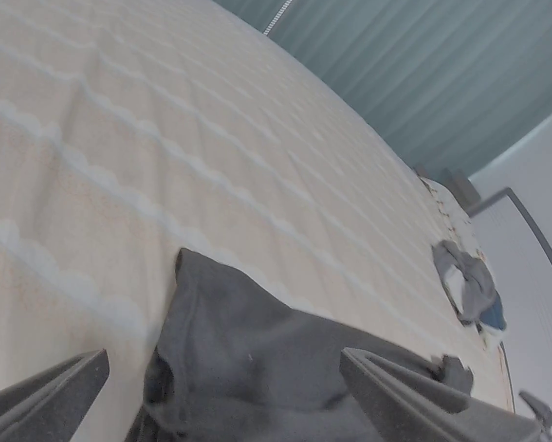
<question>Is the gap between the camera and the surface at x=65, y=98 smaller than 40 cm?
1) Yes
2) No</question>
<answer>1)</answer>
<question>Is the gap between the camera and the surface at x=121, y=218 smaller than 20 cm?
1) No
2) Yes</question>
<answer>2)</answer>
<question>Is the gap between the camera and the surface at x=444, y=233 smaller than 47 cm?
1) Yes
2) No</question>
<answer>2)</answer>
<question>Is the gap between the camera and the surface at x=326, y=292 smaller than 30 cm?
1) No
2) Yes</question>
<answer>2)</answer>
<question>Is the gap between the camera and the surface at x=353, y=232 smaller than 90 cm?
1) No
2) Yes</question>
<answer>2)</answer>
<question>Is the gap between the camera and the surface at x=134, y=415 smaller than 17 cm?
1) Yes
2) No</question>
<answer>1)</answer>
